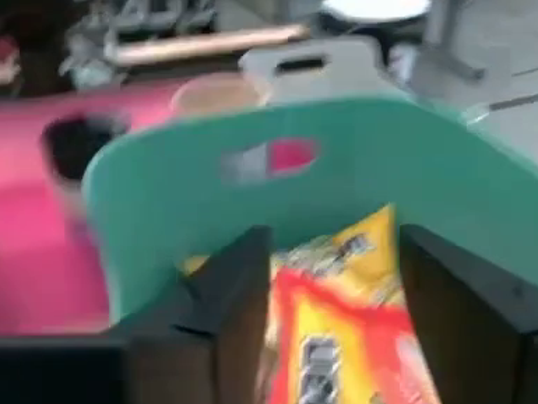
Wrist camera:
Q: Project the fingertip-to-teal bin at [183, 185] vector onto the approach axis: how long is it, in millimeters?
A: 121
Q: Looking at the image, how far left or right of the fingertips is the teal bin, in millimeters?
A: left 66
